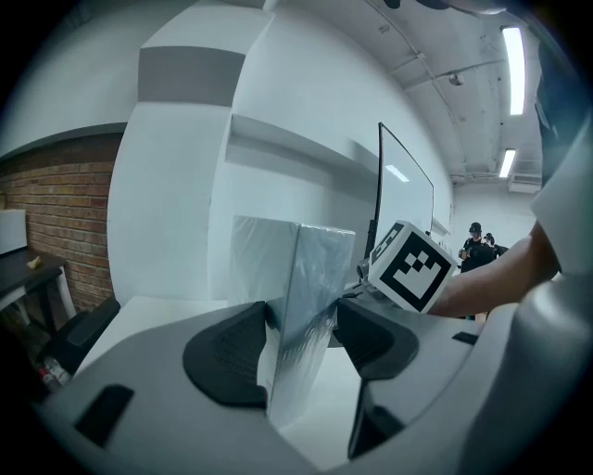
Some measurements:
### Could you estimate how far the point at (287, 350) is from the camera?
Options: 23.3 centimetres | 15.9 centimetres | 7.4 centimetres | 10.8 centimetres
7.4 centimetres

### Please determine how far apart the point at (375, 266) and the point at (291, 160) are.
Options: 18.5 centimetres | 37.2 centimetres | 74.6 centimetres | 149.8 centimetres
74.6 centimetres

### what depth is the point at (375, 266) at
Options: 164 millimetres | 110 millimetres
110 millimetres

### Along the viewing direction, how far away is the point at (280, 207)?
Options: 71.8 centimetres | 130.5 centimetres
71.8 centimetres

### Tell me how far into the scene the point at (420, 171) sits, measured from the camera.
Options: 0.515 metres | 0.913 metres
0.913 metres

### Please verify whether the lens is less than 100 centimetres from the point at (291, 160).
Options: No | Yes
Yes

